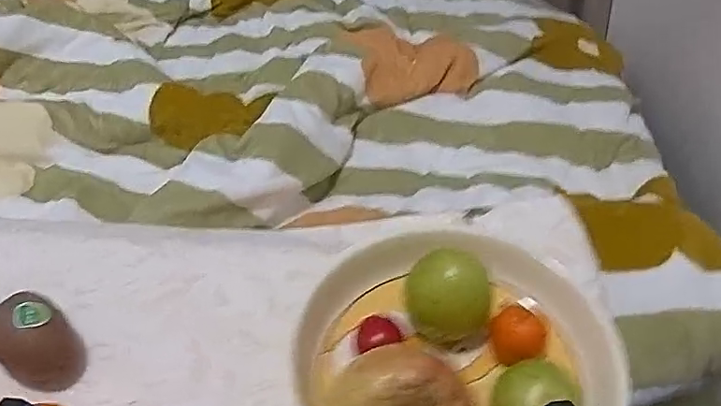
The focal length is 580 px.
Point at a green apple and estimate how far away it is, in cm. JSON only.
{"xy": [450, 292], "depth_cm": 31.4}
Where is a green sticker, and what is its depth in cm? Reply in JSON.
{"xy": [35, 313], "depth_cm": 32.3}
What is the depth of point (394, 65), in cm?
85.5
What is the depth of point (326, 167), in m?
0.722
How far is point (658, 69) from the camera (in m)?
0.944
